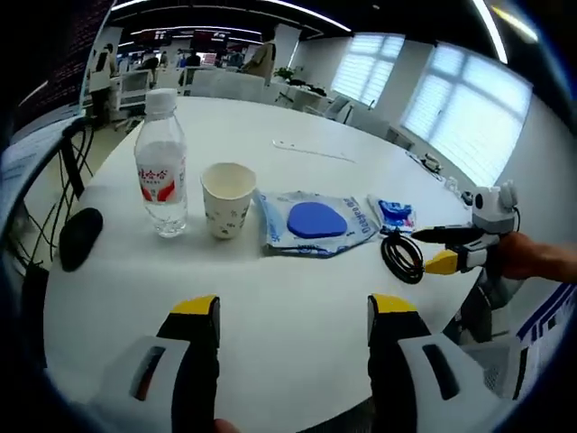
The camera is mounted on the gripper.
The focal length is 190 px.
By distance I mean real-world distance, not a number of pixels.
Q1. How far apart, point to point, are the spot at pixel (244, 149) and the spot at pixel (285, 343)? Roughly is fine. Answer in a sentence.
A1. In the real scene, the spot at pixel (244, 149) and the spot at pixel (285, 343) are separated by 42 cm, point to point.

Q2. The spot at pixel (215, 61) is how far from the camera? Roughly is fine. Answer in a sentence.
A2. The camera is separated from the spot at pixel (215, 61) by 215 cm.

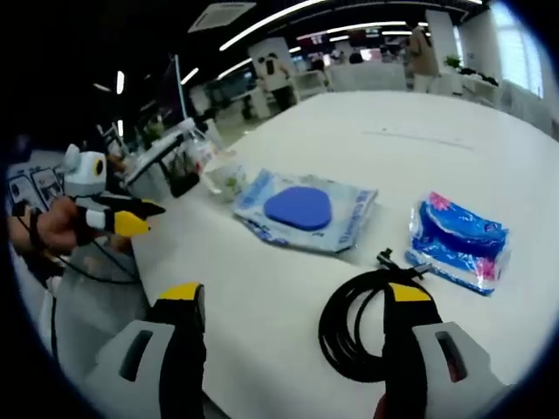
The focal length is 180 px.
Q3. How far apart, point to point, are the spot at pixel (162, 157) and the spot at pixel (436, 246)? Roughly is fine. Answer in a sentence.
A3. In the real scene, the spot at pixel (162, 157) and the spot at pixel (436, 246) are separated by 61 cm, point to point.

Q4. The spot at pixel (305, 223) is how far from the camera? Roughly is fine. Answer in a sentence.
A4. The camera is separated from the spot at pixel (305, 223) by 23 cm.

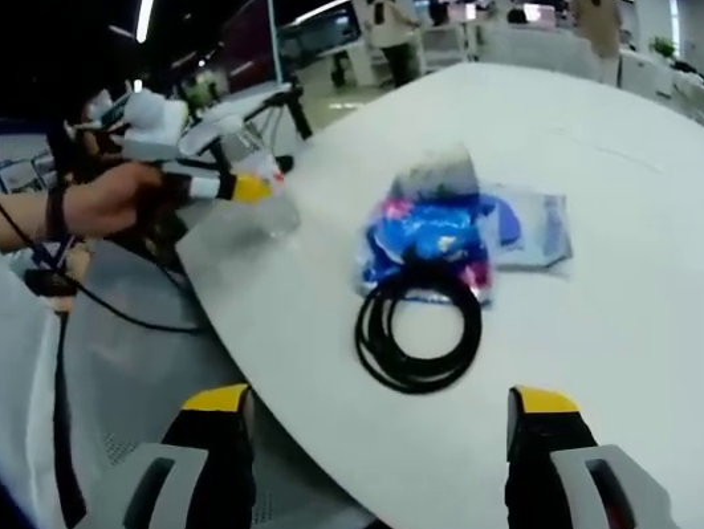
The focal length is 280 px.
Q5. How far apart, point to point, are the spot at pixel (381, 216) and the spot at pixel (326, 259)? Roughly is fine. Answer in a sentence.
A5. In the real scene, the spot at pixel (381, 216) and the spot at pixel (326, 259) are separated by 8 cm, point to point.

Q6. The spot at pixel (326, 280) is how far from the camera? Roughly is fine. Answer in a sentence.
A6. The camera is separated from the spot at pixel (326, 280) by 29 cm.

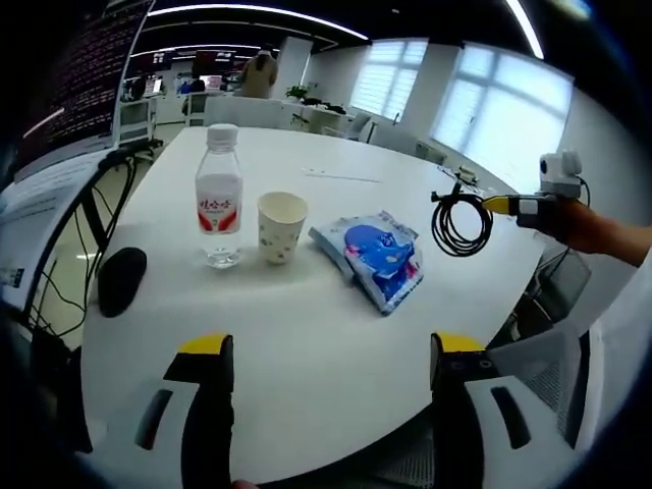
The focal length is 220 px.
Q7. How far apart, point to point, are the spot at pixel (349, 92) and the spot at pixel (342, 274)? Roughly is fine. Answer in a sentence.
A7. In the real scene, the spot at pixel (349, 92) and the spot at pixel (342, 274) are separated by 504 cm, point to point.

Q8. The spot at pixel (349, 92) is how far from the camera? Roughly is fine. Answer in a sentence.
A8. The camera is separated from the spot at pixel (349, 92) by 398 cm.

